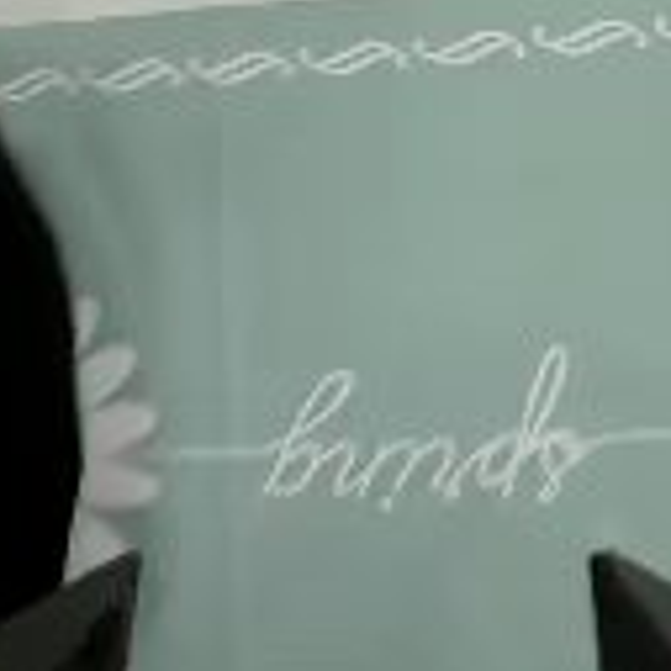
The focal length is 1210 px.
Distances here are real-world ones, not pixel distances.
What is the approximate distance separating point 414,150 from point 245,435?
10.5cm

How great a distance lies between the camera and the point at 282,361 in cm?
38.6

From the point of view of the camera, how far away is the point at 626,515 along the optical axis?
1.198 ft

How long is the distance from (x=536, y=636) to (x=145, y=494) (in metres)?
0.132

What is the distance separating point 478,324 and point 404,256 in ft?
0.104

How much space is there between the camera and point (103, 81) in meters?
0.397

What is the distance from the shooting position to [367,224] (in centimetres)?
38.2

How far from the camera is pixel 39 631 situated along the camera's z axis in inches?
6.28

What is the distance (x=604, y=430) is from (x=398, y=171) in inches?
4.04

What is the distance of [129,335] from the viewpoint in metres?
0.396

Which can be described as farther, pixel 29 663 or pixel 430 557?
pixel 430 557

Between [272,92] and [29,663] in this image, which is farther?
[272,92]

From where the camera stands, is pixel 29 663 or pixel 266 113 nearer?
pixel 29 663

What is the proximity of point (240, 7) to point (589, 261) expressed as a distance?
0.137 m

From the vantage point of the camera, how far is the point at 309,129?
1.264 ft

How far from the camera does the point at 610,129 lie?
0.368 metres

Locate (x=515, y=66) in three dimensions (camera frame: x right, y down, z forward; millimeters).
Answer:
(55, -83, 373)

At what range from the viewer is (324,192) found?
1.262ft

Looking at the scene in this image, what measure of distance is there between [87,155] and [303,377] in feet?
0.336

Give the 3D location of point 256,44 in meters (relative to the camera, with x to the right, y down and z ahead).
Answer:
(-0.025, -0.093, 0.388)

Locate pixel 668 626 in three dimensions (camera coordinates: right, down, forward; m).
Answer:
(0.045, 0.039, 0.162)
